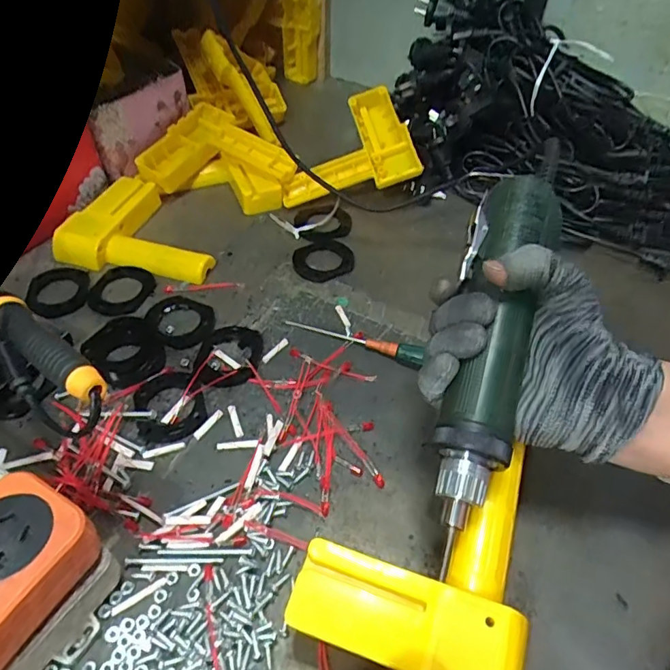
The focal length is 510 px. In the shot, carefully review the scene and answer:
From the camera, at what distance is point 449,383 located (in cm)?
28.6

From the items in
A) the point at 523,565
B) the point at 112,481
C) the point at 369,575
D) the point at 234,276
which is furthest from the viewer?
the point at 234,276

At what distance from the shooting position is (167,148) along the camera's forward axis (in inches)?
22.11

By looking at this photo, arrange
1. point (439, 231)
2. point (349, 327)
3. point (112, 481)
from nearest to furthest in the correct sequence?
point (112, 481)
point (349, 327)
point (439, 231)

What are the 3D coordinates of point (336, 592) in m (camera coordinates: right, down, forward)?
(0.001, 0.126, 0.252)

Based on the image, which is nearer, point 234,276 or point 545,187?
point 545,187

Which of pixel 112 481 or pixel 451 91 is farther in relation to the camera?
pixel 451 91

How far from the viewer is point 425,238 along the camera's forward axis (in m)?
0.524

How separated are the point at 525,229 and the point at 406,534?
0.201 metres

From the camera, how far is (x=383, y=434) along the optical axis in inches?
14.44

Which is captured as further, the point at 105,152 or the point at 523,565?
the point at 105,152

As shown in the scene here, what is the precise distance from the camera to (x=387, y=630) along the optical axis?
0.242m

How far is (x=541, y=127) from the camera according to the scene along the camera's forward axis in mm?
553

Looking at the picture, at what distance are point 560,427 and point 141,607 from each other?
25.2cm

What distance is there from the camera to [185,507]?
322mm

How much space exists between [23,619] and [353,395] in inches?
9.22

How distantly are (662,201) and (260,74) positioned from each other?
19.81 inches

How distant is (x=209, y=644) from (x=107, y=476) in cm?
12.8

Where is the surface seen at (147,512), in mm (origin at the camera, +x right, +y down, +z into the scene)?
(-117, 111, 321)

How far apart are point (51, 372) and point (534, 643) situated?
0.985 ft

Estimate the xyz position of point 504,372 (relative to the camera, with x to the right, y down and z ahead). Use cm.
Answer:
(9.1, 2.0, 27.8)

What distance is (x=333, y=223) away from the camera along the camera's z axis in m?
0.530

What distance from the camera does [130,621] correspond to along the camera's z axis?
0.922ft
